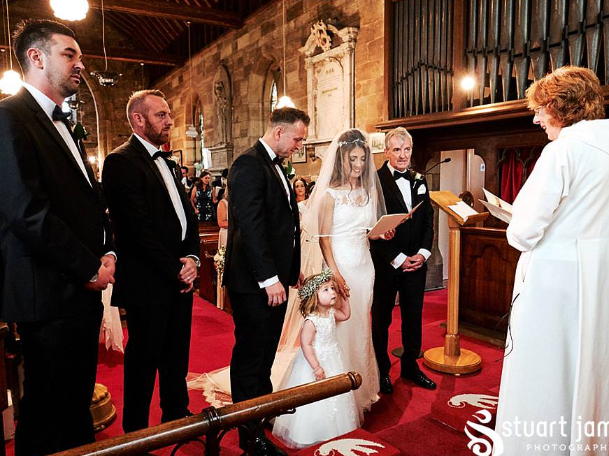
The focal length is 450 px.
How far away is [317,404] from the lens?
242 centimetres

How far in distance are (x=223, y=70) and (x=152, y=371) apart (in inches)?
375

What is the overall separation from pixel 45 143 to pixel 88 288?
53 cm

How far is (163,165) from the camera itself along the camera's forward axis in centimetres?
234

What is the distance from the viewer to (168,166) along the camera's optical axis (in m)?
2.36

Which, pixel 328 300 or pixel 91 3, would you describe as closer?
pixel 328 300

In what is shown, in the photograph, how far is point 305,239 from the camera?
3.07 metres

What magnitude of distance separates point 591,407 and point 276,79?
8.46 m

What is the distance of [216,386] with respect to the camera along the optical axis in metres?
3.14

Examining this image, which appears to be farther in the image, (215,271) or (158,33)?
(158,33)

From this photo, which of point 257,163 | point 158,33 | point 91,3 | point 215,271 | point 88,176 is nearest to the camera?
point 88,176

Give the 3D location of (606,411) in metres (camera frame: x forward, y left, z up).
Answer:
(1.89, -1.24, -0.75)

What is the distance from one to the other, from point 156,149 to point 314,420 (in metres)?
1.65

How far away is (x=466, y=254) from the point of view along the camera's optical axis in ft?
15.5

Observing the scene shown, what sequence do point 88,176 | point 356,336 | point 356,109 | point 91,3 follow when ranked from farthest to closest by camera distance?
point 91,3
point 356,109
point 356,336
point 88,176

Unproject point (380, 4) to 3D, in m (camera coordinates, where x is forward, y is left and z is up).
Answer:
(5.96, -0.99, 2.92)

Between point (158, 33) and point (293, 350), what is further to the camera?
point (158, 33)

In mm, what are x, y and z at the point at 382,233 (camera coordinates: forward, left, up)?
(2915, -494, -36)

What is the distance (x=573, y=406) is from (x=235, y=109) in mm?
9372

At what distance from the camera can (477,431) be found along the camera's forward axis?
2.48 meters

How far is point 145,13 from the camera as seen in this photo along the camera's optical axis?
8.89 m

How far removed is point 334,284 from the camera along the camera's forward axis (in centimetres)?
266

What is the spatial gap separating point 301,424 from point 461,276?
9.68ft
